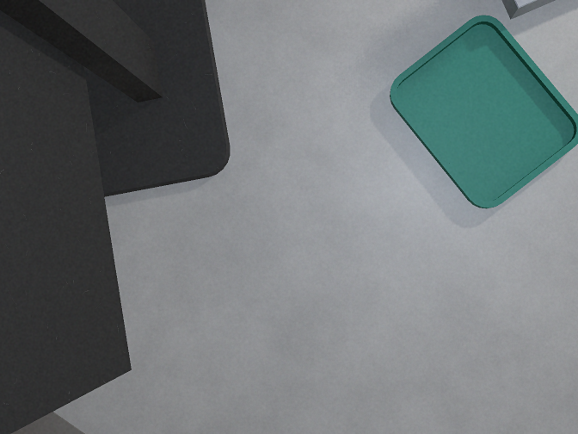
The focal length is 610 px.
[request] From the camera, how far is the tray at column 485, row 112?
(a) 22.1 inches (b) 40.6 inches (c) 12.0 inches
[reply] a
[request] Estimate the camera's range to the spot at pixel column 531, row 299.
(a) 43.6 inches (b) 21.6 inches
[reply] b
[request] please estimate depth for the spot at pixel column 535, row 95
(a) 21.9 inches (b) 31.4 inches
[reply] a
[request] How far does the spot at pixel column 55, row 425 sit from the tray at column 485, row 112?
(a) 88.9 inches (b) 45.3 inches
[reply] b
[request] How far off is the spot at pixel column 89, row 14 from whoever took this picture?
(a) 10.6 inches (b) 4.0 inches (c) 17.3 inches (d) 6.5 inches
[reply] c
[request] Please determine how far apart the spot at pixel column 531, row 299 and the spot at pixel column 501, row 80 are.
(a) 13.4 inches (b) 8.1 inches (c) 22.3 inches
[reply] b
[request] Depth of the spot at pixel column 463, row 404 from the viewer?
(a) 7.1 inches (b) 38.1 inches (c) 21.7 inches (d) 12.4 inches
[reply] c
